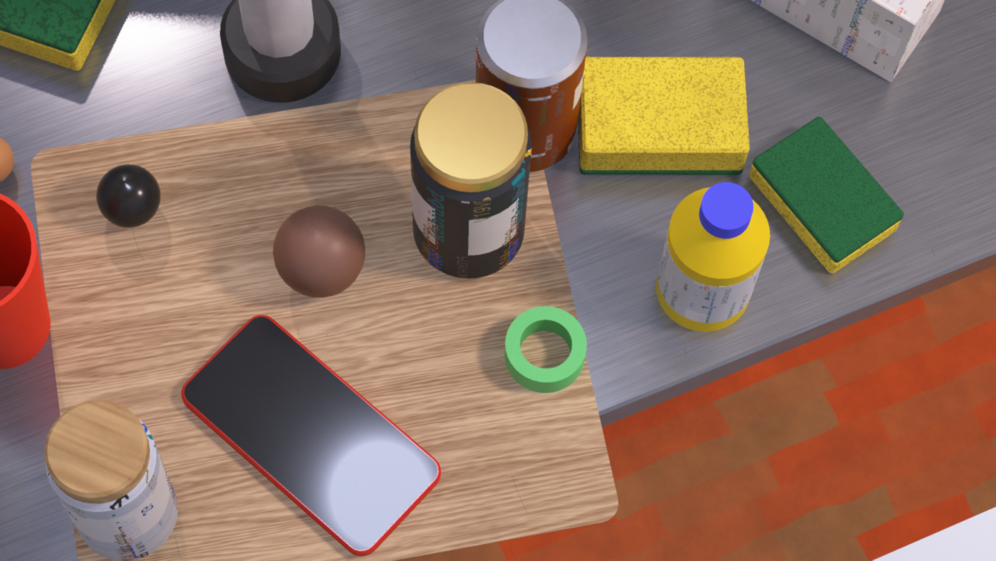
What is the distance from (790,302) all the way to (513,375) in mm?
182

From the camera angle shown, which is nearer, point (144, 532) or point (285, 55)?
point (144, 532)

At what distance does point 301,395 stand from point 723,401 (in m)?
1.038

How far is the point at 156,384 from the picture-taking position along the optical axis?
4.150 feet

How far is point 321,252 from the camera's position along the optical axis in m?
1.243

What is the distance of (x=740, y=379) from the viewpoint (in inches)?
88.05

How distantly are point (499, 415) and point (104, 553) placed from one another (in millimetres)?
250

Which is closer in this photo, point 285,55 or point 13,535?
point 13,535

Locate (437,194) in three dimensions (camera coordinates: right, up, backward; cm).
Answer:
(-3.5, 5.0, -119.0)

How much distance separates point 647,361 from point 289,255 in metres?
0.230

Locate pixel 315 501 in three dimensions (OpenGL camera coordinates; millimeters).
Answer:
(-109, -132, -1230)

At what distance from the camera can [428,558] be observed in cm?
215.1

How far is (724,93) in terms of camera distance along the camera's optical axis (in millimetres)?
1313

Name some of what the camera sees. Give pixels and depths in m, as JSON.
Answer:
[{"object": "can", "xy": [536, 69], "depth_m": 1.218}, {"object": "ball", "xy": [128, 196], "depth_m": 1.272}]

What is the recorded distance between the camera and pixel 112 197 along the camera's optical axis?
1.273 meters

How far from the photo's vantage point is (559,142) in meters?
1.299

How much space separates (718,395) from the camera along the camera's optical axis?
2229 mm
